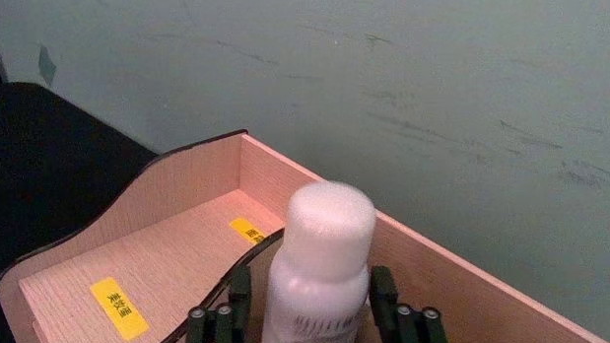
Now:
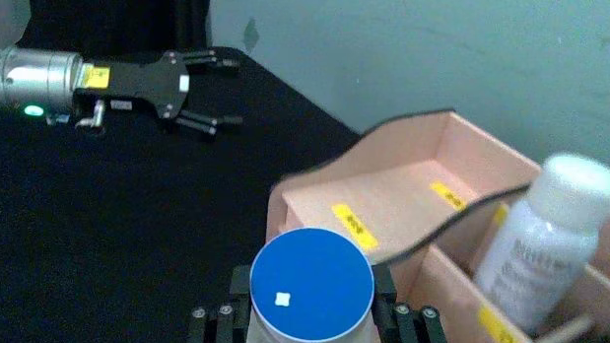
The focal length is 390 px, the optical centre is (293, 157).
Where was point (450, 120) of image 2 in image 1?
[243, 143]
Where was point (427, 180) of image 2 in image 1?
[227, 218]
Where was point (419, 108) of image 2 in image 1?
[229, 129]
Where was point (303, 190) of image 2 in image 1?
[54, 270]
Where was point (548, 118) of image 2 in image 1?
[345, 125]
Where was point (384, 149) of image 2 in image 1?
[166, 191]
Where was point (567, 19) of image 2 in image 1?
[337, 20]
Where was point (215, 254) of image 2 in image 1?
out of view
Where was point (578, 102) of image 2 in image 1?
[366, 105]
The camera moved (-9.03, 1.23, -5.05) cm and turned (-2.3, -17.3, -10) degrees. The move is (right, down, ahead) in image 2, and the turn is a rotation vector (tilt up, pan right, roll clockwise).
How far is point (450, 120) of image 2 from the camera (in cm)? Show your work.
In image 1: (243, 143)
Lens distortion: small
With the camera's turn undone = (243, 143) rotated by (2.3, 17.3, 10) degrees = (366, 129)
Shift in x = 366 − 450 = -84 px
Pixels from centre = 366 − 293 = 73 px
Depth = (focal length × move right − pixels from centre × move ahead) ÷ shift = (390 × (-9.03) − 73 × (-5.05)) ÷ (-84) = (-3521.7 − (-368.65)) ÷ (-84) = -3153.05 ÷ (-84) = 37.5 cm
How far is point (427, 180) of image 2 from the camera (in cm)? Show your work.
In image 1: (227, 218)
Lens distortion: small
With the camera's turn undone = (227, 218) rotated by (2.3, 17.3, 10) degrees = (337, 200)
Shift in x = 337 − 427 = -90 px
Pixels from centre = 337 − 293 = 44 px
Depth = (focal length × move right − pixels from centre × move ahead) ÷ shift = (390 × (-9.03) − 44 × (-5.05)) ÷ (-90) = (-3521.7 − (-222.2)) ÷ (-90) = -3299.5 ÷ (-90) = 36.7 cm
